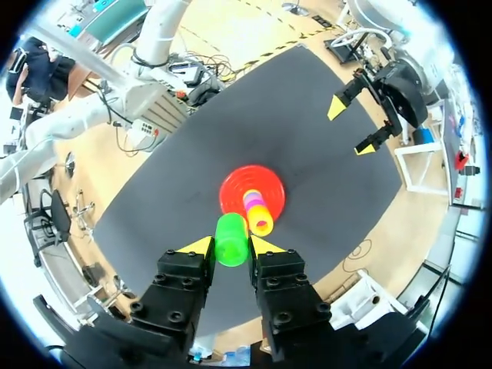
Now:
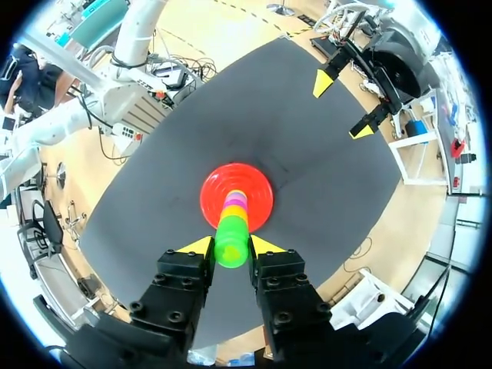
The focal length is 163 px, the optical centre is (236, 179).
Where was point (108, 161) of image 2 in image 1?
[122, 153]
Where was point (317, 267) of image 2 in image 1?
[318, 263]
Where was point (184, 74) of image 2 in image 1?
[201, 71]
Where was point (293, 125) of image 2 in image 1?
[306, 134]
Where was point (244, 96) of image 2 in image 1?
[262, 103]
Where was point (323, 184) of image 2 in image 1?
[329, 188]
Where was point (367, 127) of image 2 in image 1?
[370, 145]
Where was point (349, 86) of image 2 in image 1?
hidden
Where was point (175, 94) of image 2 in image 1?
[191, 91]
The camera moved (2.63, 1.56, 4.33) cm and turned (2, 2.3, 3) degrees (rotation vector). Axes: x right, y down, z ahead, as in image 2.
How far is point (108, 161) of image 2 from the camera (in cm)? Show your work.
Same point in image 1: (122, 153)
Lens distortion: too large to triangulate
Depth by eye: about 124.2 cm
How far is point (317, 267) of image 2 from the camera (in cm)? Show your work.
Same point in image 1: (318, 263)
Lens distortion: too large to triangulate
Depth by eye: about 37.1 cm
